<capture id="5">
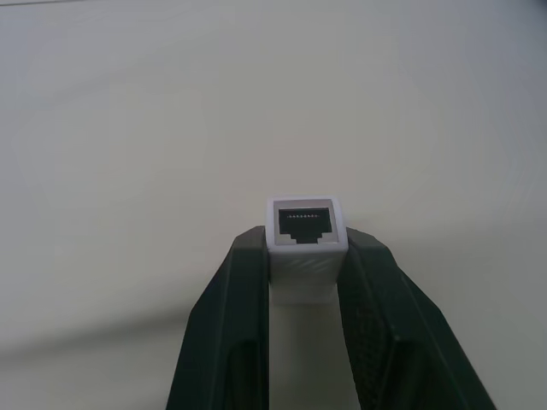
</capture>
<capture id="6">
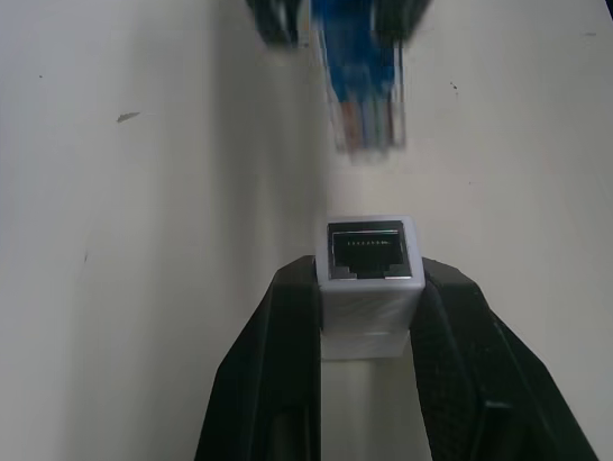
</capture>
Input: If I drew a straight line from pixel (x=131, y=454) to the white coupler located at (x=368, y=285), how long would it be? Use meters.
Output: About 0.069 m
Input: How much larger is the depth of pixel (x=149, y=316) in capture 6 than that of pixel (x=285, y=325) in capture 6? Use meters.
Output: About 0.044 m
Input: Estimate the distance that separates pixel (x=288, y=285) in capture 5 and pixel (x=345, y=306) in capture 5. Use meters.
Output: About 0.018 m
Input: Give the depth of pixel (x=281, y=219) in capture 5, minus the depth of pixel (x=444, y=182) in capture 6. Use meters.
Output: -0.040 m
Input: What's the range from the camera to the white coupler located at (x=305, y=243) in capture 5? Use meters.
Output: About 0.082 m
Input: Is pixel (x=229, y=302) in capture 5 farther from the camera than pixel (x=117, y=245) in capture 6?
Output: No
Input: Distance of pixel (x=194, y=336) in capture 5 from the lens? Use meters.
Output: About 0.061 m
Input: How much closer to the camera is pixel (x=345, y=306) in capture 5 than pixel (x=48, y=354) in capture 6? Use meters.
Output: 0.030 m
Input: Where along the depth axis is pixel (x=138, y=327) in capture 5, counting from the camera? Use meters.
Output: About 0.093 m
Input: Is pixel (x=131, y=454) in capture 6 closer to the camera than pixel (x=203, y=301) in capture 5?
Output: No
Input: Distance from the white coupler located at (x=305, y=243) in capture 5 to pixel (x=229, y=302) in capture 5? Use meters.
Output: About 0.026 m
